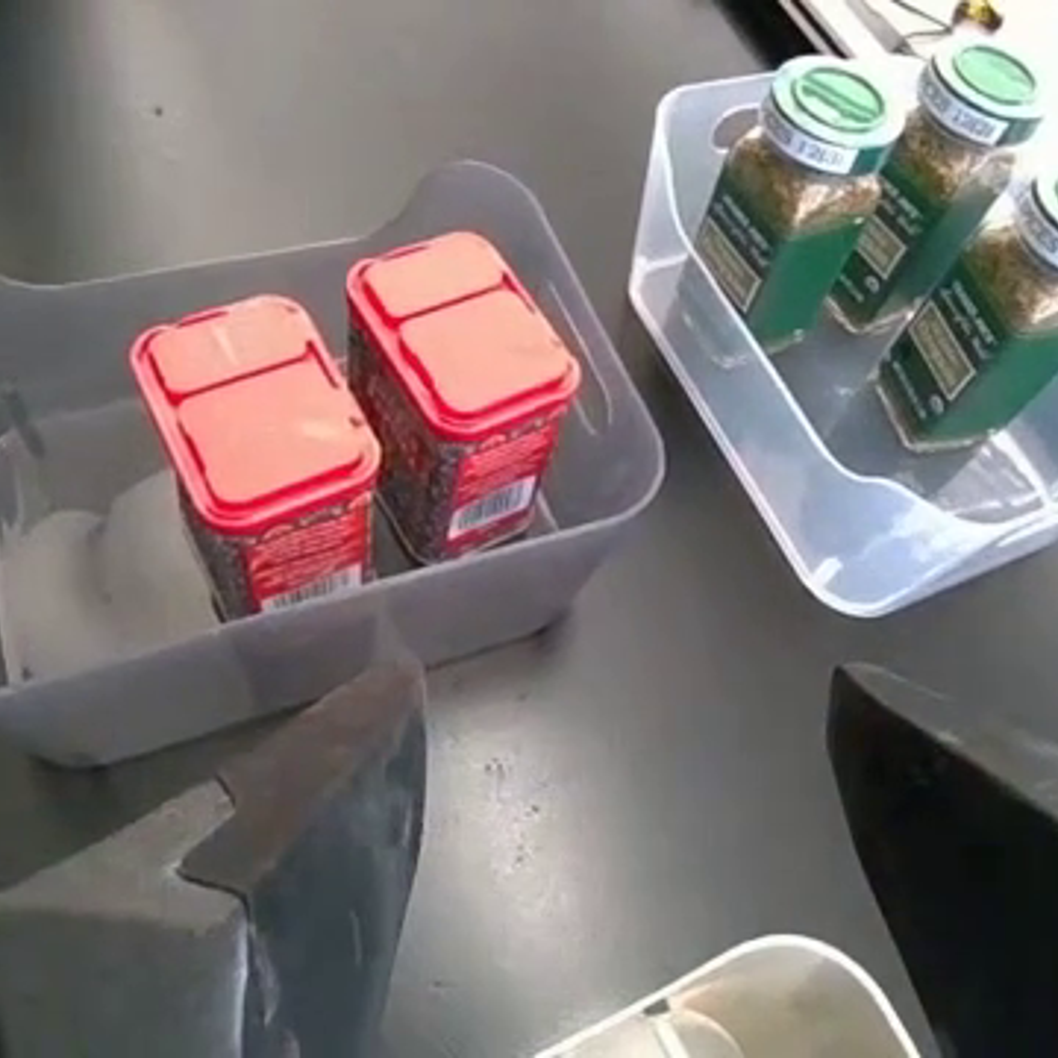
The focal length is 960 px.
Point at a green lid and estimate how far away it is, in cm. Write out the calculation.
Pixel: (833, 121)
Edges: (769, 94), (895, 135)
Size in the image = √((895 − 769)² + (135 − 94)²) = 133 px
Physical size ≈ 4.2 cm
Distance = focal length × physical size ÷ size in the image = 960 × 4.2 ÷ 133 = 30.3 cm
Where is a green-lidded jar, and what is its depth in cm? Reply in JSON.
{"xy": [1027, 295], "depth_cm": 32.0}
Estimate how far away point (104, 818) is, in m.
0.279
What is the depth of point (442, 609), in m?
0.268
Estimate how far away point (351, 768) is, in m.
0.076
